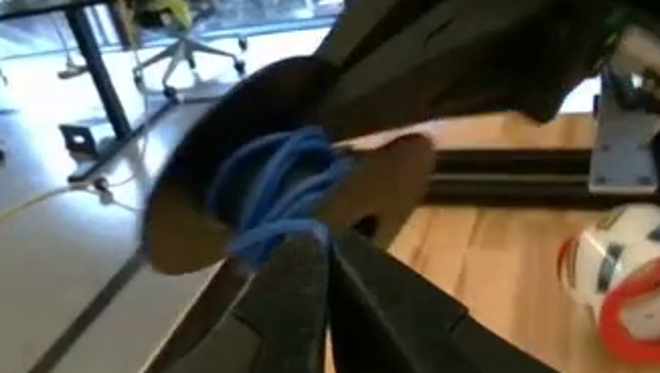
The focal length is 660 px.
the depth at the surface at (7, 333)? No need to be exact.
Somewhere near 197 centimetres.
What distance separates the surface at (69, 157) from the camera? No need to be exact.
Roughly 300 centimetres from the viewpoint.
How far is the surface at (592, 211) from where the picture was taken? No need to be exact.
58 centimetres from the camera.
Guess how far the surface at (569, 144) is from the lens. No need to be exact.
65 centimetres.
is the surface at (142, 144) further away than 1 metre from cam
Yes
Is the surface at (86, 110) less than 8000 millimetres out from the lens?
Yes
